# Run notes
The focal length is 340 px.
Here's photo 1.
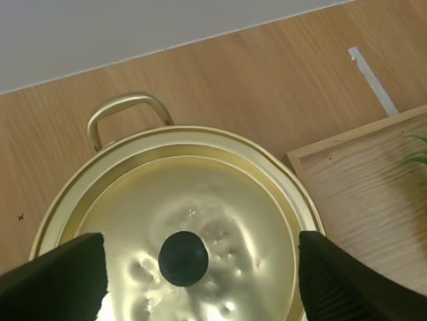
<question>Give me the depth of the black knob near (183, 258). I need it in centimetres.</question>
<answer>I'd say 17.2cm.</answer>
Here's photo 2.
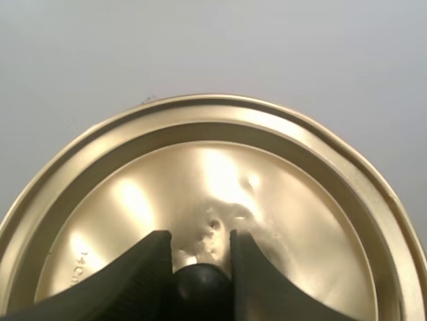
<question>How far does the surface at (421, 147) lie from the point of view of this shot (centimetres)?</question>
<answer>About 41.1cm.</answer>
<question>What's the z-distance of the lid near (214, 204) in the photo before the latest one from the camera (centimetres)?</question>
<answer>It's roughly 20.8cm from the lens.</answer>
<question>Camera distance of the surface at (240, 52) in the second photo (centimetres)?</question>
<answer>36.8cm.</answer>
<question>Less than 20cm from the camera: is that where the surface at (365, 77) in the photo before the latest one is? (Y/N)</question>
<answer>N.</answer>
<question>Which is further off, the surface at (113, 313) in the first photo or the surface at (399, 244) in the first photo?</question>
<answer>That's the surface at (399, 244) in the first photo.</answer>
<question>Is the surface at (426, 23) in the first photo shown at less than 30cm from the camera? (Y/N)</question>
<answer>N.</answer>
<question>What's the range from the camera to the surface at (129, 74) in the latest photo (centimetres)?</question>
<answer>Depth: 35.4cm.</answer>
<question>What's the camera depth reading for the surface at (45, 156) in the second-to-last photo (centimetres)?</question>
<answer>29.4cm.</answer>
